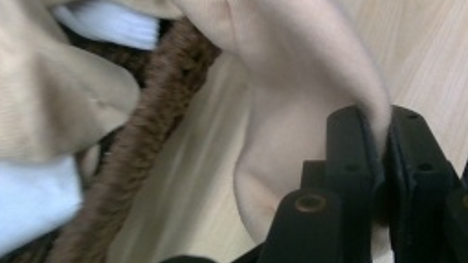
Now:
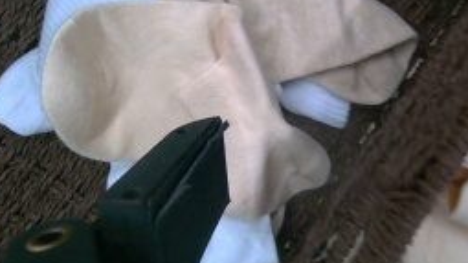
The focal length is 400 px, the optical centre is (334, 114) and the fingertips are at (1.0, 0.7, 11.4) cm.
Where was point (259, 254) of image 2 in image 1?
[59, 200]
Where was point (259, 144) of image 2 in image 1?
[26, 69]
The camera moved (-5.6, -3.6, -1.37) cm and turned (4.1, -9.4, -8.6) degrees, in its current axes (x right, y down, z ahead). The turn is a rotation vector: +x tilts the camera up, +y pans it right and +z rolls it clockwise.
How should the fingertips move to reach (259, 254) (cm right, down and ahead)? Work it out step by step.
Same point in image 1: (59, 200)
Lens distortion: small
Without the rotation = (59, 200) rotated by (-4.1, 9.4, 8.6) degrees = (133, 186)
Parallax in x = 133 - 259 = -126 px
Pixels from centre = 133 - 334 = -201 px
Depth = (focal length * move right - pixels from centre * move ahead) / parallax = (400 * (-5.6) - (-201) * (-1.37)) / (-126) = (-2240 - 275.37) / (-126) = -2515.37 / (-126) = 20.0 cm
Right of the camera = (x - centre x) * depth / focal length = (259 - 334) * 20.0 / 400 = -3.8 cm
Down from the camera = (y - centre y) * depth / focal length = (254 - 114) * 20.0 / 400 = 7.0 cm
From the fingertips = (right, down, depth) - fingertips = (-3.8, 7.0, 20.0) - (1.0, 0.7, 11.4) = (-4.8, 6.3, 8.6) cm
Between the fingers? no
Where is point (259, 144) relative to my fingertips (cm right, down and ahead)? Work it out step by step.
Same point in image 1: (26, 69)
Lens distortion: small
Without the rotation = (26, 69) rotated by (-4.1, 9.4, 8.6) degrees = (128, 65)
Parallax in x = 128 - 259 = -131 px
Pixels from centre = 128 - 334 = -206 px
Depth = (focal length * move right - pixels from centre * move ahead) / parallax = (400 * (-5.6) - (-206) * (-1.37)) / (-131) = (-2240 - 282.22) / (-131) = -2522.22 / (-131) = 19.3 cm
Right of the camera = (x - centre x) * depth / focal length = (259 - 334) * 19.3 / 400 = -3.6 cm
Down from the camera = (y - centre y) * depth / focal length = (144 - 114) * 19.3 / 400 = 1.4 cm
From the fingertips = (right, down, depth) - fingertips = (-3.6, 1.4, 19.3) - (1.0, 0.7, 11.4) = (-4.6, 0.7, 7.9) cm
Between the fingers? no
